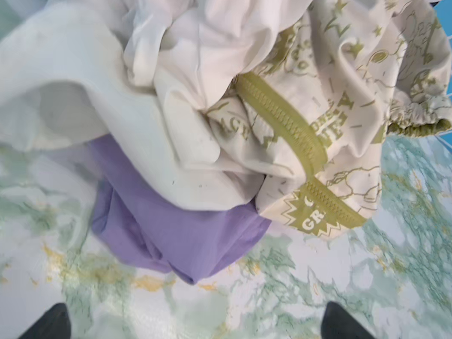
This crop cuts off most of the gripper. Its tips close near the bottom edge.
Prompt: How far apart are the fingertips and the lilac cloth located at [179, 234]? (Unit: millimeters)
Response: 115

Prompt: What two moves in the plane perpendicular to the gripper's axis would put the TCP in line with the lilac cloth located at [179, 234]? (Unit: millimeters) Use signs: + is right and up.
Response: (-7, -54)

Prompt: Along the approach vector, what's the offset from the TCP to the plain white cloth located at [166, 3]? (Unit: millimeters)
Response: 128

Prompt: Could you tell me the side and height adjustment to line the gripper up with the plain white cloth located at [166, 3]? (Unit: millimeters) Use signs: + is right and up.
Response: (-13, +86)

